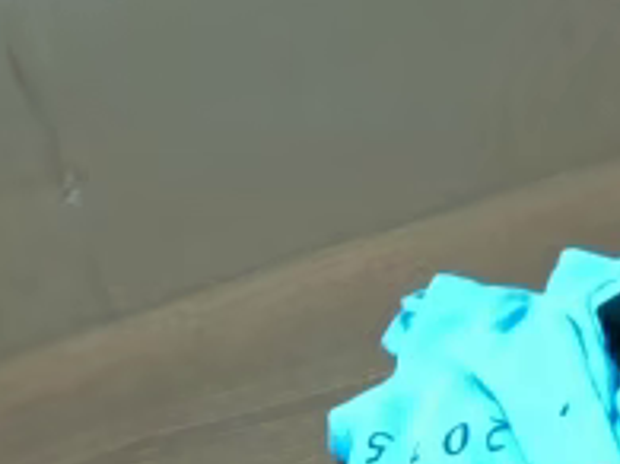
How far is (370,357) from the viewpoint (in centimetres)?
50.7

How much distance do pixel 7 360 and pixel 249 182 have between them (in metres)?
0.191

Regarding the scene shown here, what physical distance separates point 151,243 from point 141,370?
9.5cm

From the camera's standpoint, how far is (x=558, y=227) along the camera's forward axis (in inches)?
22.62

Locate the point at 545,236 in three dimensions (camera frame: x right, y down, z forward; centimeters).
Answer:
(12.7, 0.3, 56.8)

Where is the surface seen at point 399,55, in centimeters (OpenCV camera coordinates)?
(5.1, -10.2, 61.2)

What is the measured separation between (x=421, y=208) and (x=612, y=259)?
0.150m

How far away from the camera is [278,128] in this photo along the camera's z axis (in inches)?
24.38

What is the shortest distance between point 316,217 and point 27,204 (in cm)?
17.6

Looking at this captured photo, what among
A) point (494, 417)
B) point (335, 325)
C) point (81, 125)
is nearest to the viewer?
point (494, 417)

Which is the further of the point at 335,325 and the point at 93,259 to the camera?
the point at 93,259

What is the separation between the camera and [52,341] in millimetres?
646

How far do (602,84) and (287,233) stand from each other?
8.16 inches

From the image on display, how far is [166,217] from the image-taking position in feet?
2.070

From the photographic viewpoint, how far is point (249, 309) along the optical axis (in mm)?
597

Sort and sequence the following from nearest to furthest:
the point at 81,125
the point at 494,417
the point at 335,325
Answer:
the point at 494,417
the point at 335,325
the point at 81,125

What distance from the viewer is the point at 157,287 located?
645 mm

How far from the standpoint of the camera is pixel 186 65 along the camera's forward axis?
0.601 meters

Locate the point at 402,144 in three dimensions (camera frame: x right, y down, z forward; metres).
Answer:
(0.054, -0.052, 0.629)

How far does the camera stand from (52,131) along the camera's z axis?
1.989 ft

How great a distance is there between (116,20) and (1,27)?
6.5 centimetres

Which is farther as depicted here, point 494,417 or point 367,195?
point 367,195
